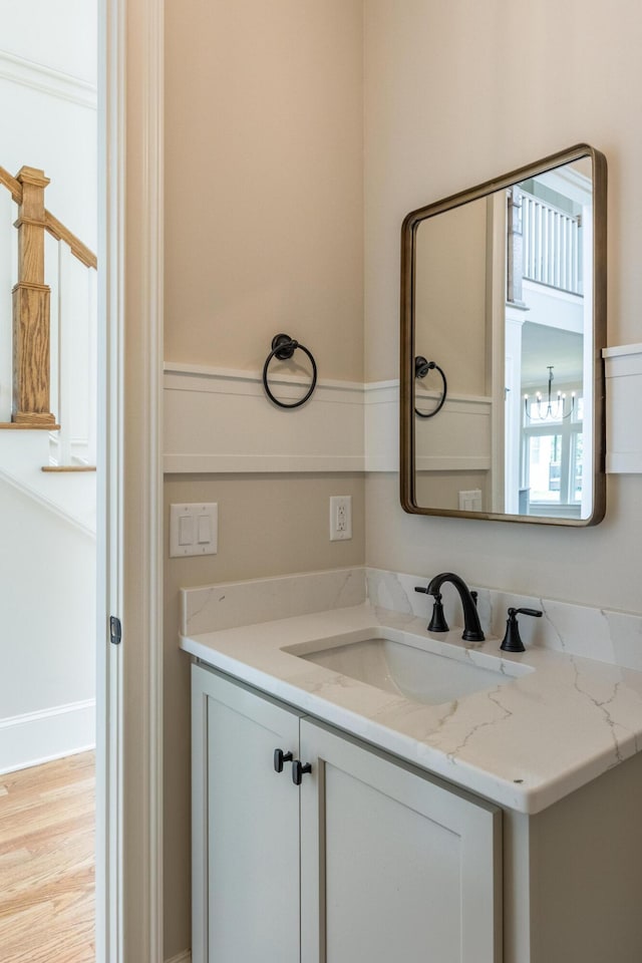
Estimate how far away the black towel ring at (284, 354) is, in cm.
159.0
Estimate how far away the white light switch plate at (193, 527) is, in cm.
145.6
